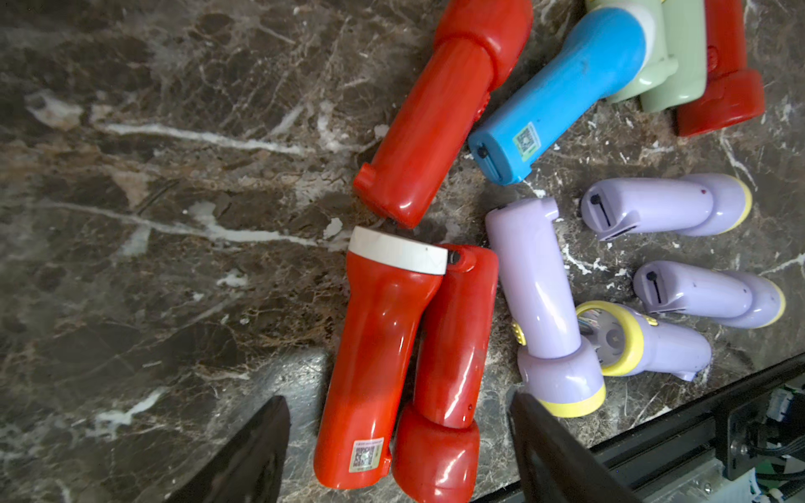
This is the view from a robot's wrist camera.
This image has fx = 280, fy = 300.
**Question:** Which sideways nudge to the marble is the risky one with the red flashlight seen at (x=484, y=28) nearby, left or right from the camera's view?
**Answer:** right

**Question:** After giving the photo a quarter turn to the left, is the gripper below or above the marble?
**Answer:** above

**Question:** With scissors working up from the picture's bottom, which of the marble or the red flashlight do they reach first?
**Answer:** the marble

